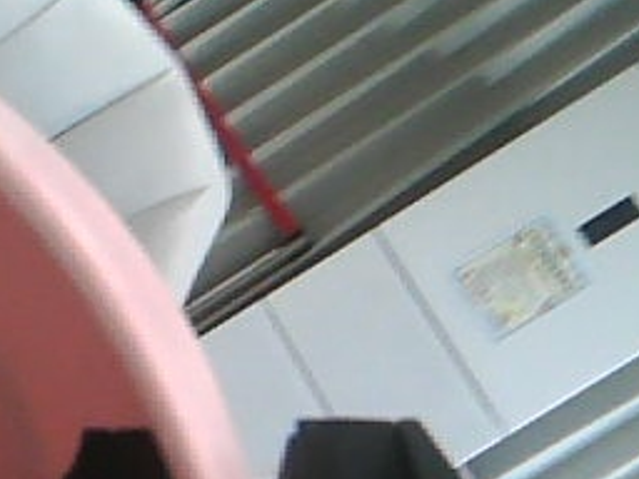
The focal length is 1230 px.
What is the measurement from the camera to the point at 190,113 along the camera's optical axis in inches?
59.61

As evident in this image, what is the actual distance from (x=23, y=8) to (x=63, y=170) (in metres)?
1.337

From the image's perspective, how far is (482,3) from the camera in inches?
147.32

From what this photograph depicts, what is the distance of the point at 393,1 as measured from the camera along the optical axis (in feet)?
12.401

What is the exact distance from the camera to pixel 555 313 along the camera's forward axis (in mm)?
2910

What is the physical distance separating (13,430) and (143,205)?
128.3cm

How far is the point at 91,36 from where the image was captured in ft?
4.722

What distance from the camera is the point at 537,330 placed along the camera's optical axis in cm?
290.7

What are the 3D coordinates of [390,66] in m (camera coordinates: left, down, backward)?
(-0.217, -0.531, -3.761)

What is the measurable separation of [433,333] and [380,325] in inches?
4.89

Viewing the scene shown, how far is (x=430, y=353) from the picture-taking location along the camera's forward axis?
9.607ft

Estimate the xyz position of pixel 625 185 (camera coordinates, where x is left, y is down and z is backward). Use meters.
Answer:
(-0.712, -0.128, -2.947)

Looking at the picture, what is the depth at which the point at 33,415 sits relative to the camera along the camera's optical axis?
0.509ft

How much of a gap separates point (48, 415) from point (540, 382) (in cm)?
280.1

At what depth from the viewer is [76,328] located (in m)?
0.140

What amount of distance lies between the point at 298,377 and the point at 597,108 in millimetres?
960

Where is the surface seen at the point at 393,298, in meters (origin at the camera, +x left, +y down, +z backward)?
(-0.174, 0.139, -2.966)
